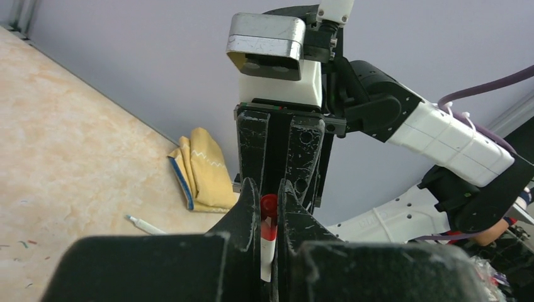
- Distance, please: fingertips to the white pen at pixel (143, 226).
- 37.3cm
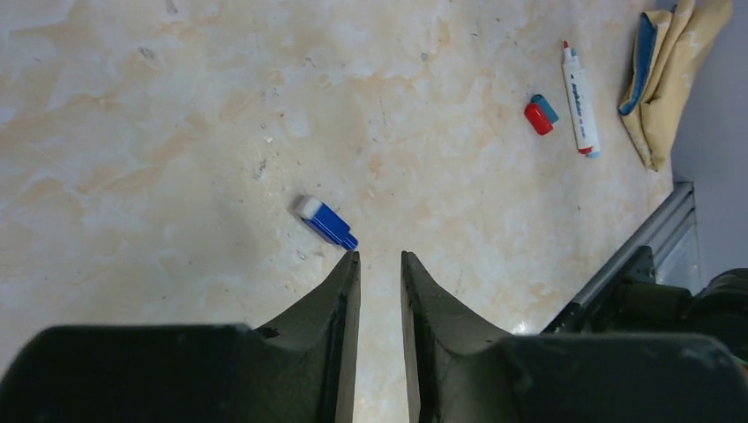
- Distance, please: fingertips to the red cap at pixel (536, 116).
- 24.8cm
